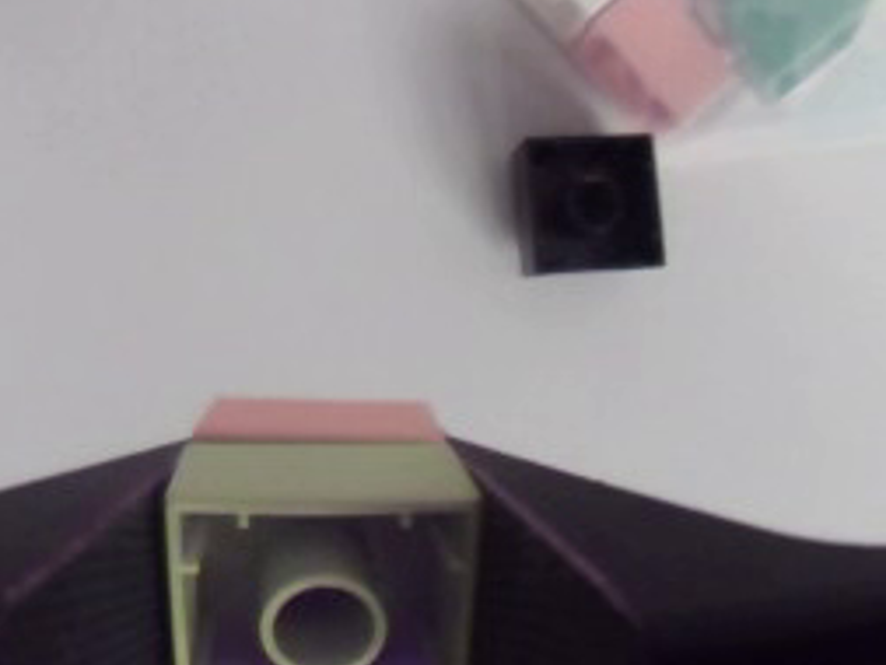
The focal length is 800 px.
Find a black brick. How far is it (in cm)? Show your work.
Position in the image: (590, 204)
Edge pixels: (583, 137), (593, 270)
Apparent size = √((593 - 583)² + (270 - 137)²) = 133 px
True size ≈ 3.1 cm
Distance = focal length × true size / apparent size = 800 × 3.1 / 133 = 18.6 cm
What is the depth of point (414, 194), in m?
0.199
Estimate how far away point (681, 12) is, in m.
0.167
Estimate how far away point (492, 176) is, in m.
0.199
